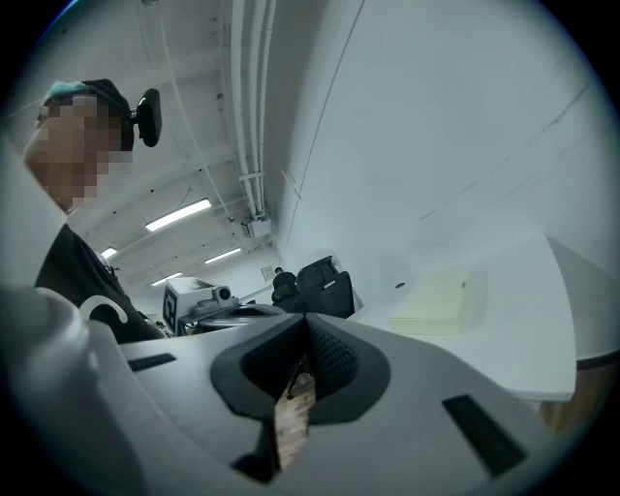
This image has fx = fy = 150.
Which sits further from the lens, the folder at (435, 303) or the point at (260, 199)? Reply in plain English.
Farther: the point at (260, 199)

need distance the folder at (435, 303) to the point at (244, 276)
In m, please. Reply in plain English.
5.12 m or so.

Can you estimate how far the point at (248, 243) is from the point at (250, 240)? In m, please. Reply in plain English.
Straight line: 0.17 m.

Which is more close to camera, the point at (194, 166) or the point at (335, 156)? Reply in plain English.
The point at (335, 156), I think.

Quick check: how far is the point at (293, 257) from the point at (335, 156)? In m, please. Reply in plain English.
Best guess: 2.86 m.

